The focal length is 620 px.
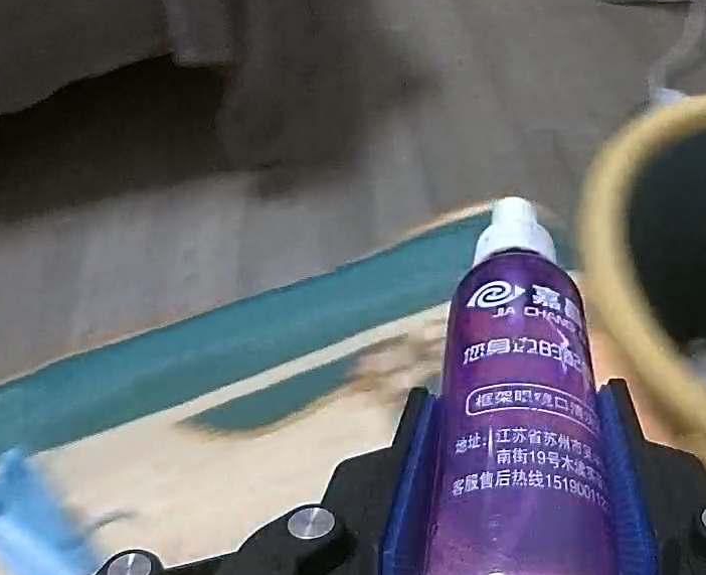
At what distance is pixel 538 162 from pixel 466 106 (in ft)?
0.45

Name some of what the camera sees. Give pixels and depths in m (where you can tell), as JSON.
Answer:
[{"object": "purple spray bottle", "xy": [522, 464], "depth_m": 0.088}, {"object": "blue scrap", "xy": [19, 525]}]

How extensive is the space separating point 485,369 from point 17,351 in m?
0.69

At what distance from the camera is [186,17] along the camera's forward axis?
0.59m

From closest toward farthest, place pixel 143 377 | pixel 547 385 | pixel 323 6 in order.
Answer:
pixel 547 385
pixel 143 377
pixel 323 6

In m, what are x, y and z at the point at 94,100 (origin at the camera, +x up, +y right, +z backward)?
(0.286, -0.437, -0.919)

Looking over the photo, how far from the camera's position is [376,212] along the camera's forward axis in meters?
0.67

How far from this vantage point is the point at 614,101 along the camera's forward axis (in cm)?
72.7

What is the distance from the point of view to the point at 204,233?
698 mm

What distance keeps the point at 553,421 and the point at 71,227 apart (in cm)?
77.1

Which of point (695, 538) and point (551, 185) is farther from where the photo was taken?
point (551, 185)

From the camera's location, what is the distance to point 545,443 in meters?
0.09

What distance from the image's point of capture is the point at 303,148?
2.481 ft

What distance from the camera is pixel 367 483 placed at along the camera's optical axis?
0.09m

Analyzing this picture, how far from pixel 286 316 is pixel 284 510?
0.298 ft

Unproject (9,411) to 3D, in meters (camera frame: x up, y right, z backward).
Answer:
(-0.067, -0.192, -0.297)

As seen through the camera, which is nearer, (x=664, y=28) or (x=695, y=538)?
(x=695, y=538)

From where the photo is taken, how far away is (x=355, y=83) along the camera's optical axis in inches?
32.52
